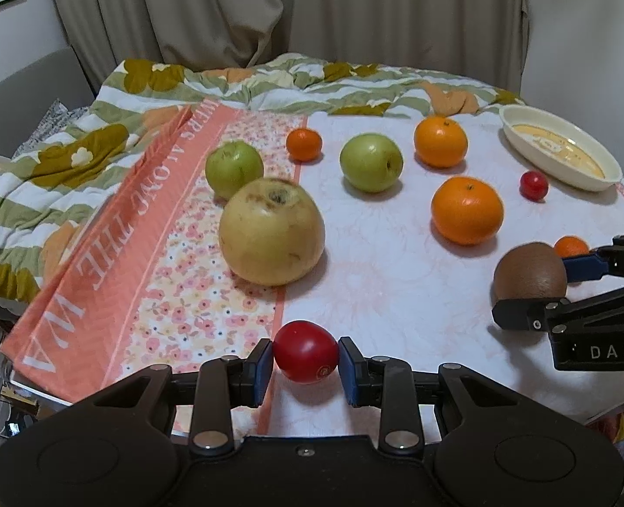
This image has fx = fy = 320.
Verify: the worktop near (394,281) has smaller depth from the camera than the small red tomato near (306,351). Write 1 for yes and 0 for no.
0
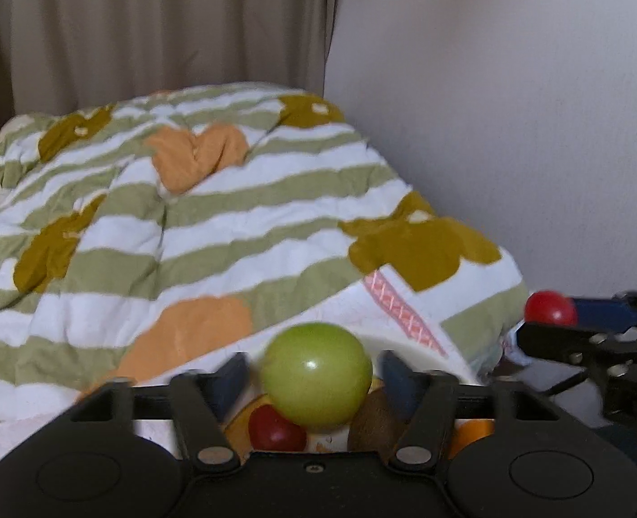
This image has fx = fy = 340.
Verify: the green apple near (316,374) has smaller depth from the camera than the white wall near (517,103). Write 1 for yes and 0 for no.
1
